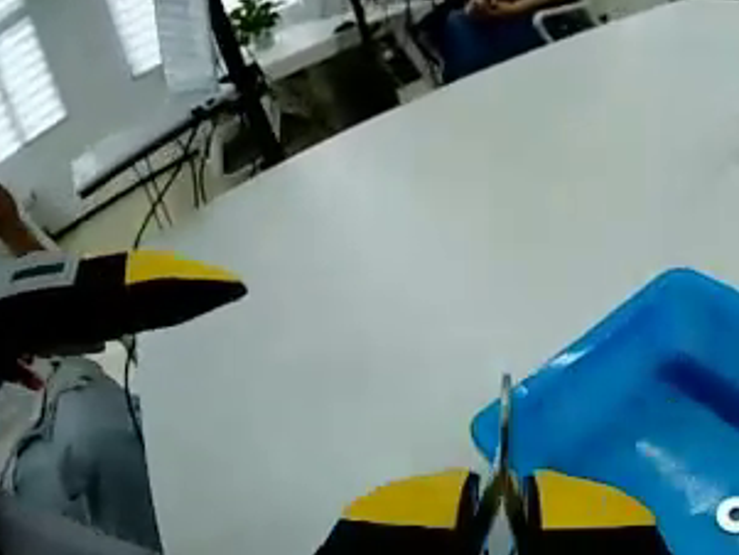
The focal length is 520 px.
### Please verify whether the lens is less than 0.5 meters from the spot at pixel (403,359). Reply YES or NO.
YES

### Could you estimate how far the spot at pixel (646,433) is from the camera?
~0.199 meters

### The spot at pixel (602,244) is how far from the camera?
~0.319 meters

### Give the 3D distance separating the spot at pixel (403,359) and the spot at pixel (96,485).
~0.504 meters

